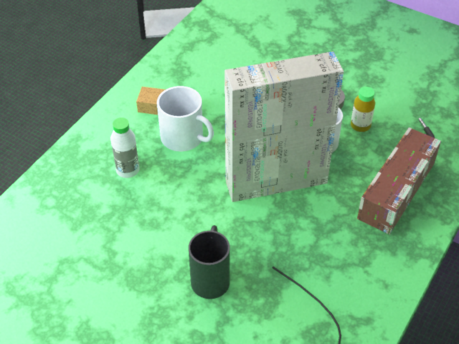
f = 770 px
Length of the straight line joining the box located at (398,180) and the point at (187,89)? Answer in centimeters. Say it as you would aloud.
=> forty-five centimetres
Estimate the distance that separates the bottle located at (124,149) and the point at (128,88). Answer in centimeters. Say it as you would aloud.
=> twenty-seven centimetres
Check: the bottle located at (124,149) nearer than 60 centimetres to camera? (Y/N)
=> N
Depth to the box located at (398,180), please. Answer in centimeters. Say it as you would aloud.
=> one hundred forty-three centimetres
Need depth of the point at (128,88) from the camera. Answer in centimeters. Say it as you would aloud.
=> one hundred sixty-nine centimetres
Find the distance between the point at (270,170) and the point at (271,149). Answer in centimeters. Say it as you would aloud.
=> six centimetres
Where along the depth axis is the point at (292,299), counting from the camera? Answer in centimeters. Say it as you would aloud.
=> one hundred thirty-four centimetres
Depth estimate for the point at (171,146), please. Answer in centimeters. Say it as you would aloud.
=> one hundred fifty-six centimetres
